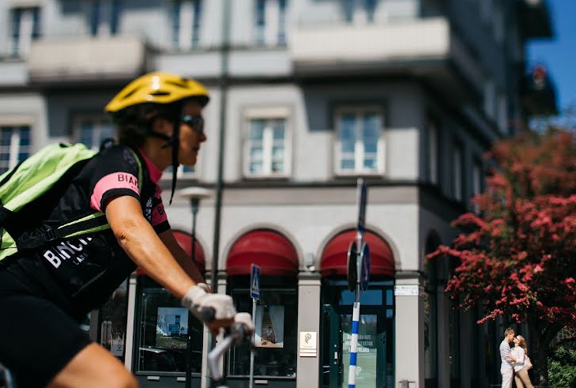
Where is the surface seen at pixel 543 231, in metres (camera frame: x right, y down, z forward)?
(5.73, 0.85, 19.40)

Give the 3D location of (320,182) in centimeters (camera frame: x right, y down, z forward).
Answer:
(82, -28, 2201)

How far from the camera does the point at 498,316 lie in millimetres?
18265

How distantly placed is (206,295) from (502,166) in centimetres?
2434

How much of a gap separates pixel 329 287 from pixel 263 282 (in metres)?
1.67

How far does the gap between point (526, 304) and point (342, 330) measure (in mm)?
5033

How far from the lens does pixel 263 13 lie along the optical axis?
77.2 feet

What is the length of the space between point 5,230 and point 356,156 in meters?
18.9

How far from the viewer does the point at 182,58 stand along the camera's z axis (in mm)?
23539

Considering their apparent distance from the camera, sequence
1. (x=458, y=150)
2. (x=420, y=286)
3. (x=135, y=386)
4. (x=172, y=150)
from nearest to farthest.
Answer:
(x=135, y=386) → (x=172, y=150) → (x=420, y=286) → (x=458, y=150)

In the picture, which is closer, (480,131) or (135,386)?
(135,386)

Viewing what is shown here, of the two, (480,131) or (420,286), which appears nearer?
(420,286)

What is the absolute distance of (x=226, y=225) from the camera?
2233 cm

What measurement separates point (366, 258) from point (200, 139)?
950cm

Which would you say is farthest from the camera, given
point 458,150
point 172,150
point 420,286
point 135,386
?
point 458,150

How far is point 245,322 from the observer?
3092mm

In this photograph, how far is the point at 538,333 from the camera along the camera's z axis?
1816 cm

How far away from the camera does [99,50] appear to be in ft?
75.4

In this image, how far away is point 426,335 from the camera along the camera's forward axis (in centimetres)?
2107

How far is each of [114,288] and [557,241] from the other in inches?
659

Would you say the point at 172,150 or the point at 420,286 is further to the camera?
the point at 420,286

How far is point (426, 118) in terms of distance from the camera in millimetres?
22490

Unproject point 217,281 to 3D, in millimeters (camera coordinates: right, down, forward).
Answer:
(-1784, 2225, 21995)
